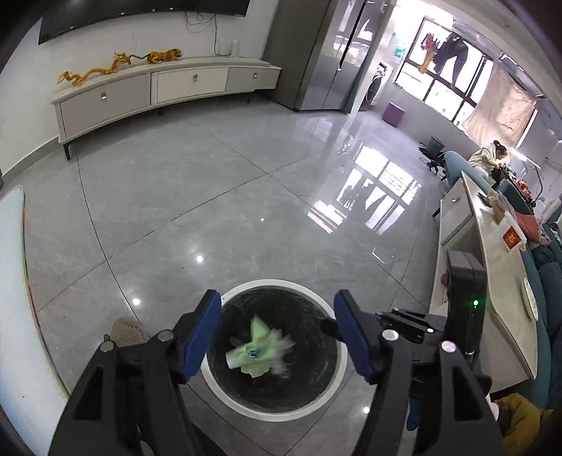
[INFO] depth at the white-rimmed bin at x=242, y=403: 25.4 cm.
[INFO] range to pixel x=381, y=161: 161.7 cm.
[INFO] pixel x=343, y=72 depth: 166.5 cm.
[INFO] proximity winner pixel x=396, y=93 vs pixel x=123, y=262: Pixel x=123, y=262.
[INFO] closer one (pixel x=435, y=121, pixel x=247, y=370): Pixel x=247, y=370.
